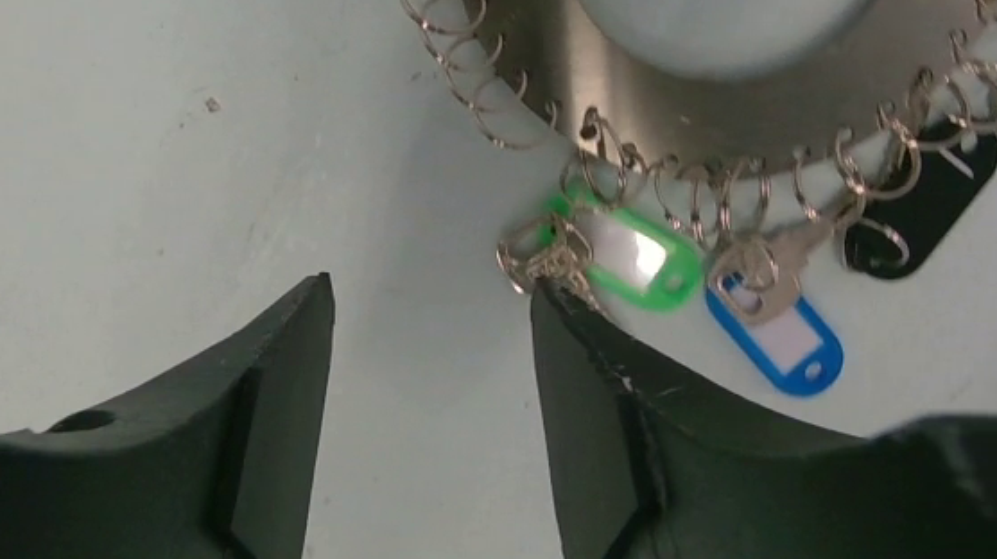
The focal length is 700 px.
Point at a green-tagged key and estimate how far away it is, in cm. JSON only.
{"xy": [653, 271], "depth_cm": 19.8}
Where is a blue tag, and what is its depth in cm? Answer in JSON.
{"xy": [793, 350], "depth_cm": 20.0}
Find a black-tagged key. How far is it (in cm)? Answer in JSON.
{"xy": [897, 235], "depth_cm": 18.3}
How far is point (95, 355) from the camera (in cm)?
21.5
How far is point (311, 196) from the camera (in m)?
0.20
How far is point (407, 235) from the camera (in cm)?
20.2
